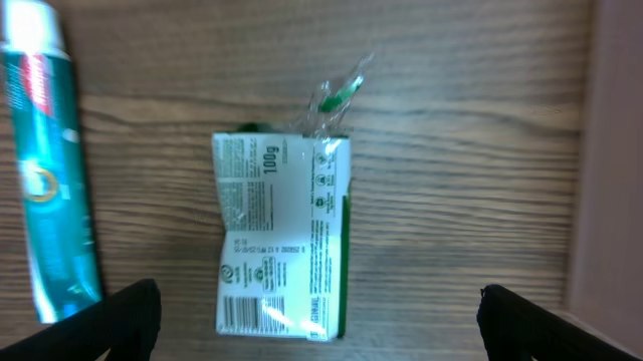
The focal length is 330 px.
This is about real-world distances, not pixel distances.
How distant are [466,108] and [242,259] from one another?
0.124 m

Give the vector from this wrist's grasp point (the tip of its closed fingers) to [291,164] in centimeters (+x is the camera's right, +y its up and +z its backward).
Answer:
(-1.1, 4.0, -3.4)

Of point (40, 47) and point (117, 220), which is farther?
point (117, 220)

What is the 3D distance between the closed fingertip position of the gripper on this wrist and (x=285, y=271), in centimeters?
3.9

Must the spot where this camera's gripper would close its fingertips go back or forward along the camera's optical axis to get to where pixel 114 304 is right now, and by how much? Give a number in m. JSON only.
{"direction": "back", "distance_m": 0.020}

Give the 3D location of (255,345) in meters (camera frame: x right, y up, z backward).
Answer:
(-0.034, -0.083, -0.163)

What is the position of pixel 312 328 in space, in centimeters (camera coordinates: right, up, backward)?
(-0.4, -6.1, -13.5)

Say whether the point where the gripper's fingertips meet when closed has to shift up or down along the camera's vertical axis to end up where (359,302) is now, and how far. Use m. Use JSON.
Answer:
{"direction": "down", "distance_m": 0.027}

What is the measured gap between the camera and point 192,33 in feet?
0.501

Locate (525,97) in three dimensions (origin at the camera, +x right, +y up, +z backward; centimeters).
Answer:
(9.8, 4.1, -15.6)

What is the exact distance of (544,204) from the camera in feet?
0.524

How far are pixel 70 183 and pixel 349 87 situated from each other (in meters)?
0.133

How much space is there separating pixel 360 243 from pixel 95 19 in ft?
0.540

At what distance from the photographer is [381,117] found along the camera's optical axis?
156mm

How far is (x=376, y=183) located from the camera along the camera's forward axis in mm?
159

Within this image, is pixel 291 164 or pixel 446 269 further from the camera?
pixel 446 269

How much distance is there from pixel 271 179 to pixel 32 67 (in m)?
0.109

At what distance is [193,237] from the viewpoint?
0.159m

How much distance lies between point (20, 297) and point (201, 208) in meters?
0.101

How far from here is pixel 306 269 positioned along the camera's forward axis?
0.435ft

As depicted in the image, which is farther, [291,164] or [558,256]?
[558,256]

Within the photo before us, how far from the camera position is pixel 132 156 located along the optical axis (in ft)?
0.513

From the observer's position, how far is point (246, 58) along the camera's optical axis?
0.505 ft

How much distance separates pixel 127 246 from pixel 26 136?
0.206ft

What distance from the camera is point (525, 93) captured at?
0.156 meters
